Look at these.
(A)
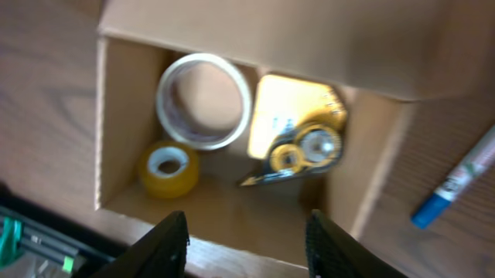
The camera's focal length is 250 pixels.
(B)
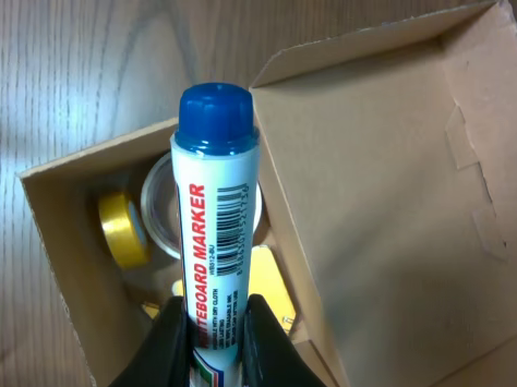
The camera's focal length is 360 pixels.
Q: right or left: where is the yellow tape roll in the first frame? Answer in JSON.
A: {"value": "left"}
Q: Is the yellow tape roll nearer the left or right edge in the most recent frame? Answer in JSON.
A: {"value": "left"}
